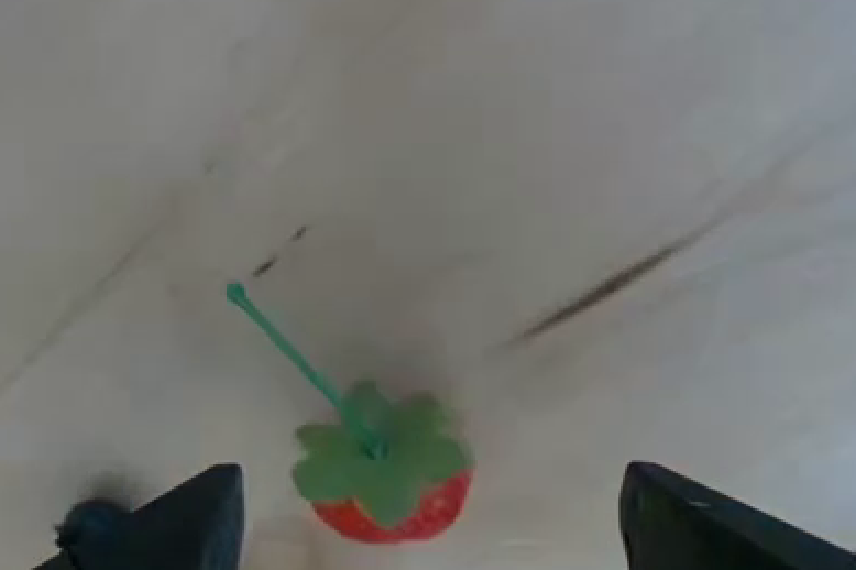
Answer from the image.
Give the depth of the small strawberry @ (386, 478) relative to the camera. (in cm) I'd say 10.6 cm.
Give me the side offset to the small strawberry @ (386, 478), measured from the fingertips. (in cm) Something like 0.4 cm left.
